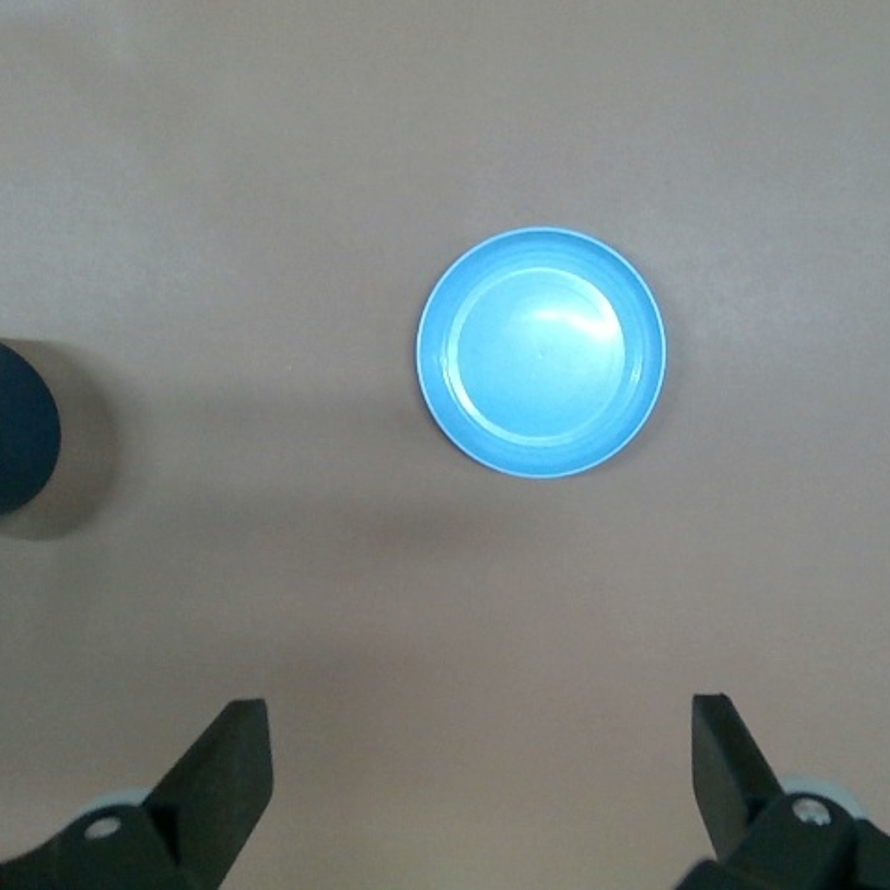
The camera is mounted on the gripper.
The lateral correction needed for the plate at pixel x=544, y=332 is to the right.
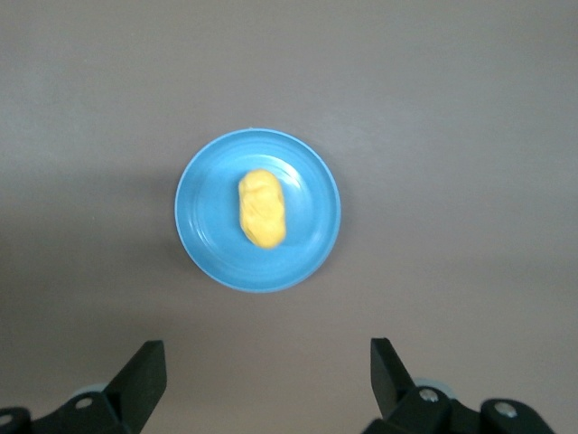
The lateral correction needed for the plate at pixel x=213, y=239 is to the left.
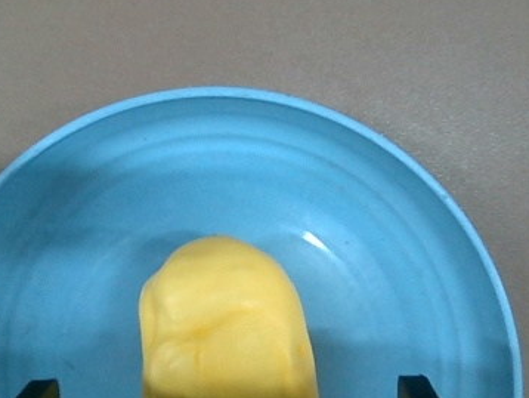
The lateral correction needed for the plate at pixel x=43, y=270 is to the left.
